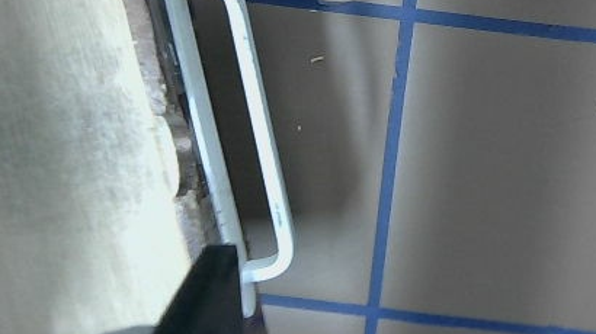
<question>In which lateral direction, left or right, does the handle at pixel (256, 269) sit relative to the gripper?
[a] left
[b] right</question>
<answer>[a]</answer>
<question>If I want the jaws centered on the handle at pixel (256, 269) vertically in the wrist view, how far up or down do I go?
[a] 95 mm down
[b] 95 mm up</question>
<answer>[a]</answer>
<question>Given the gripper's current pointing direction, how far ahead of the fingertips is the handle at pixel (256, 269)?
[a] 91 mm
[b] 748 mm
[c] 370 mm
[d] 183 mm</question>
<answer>[d]</answer>
